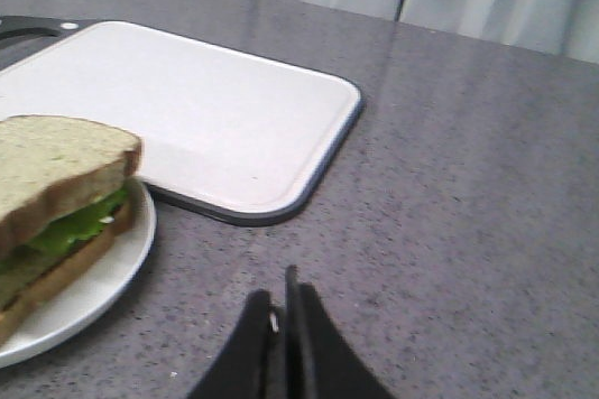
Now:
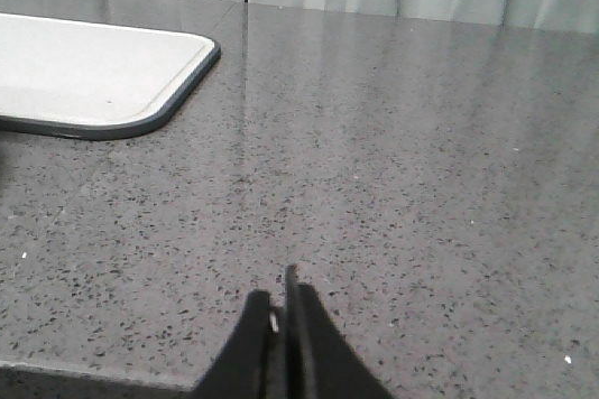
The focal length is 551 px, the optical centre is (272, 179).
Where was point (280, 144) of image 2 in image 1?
[412, 252]
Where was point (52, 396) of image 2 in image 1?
out of view
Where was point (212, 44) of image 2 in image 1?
[357, 95]
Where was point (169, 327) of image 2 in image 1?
out of view
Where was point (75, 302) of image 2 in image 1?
out of view
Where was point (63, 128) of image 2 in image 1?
[212, 210]
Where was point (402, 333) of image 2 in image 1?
out of view
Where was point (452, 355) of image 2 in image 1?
out of view
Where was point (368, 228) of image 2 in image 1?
[489, 394]
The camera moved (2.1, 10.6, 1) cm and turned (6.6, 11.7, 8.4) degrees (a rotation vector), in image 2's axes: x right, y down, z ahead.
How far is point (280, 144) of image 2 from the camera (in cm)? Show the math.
In image 1: (412, 252)
Lens distortion: small
With the camera's turn undone = (412, 252) rotated by (-6.6, -11.7, -8.4) degrees = (312, 301)
Parallax in y = 301 - 144 = 157 px
Pixels from centre = 301 - 179 = 122 px
Depth = (focal length × move down - pixels from centre × move ahead) / parallax = (551 × 10.6 - 122 × 1) / 157 = (5840.6 - 122) / 157 = 5718.6 / 157 = 36.4 cm
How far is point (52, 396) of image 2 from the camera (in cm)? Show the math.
In image 1: out of view, so can't triangulate
Estimated depth ≈ 19.3 cm
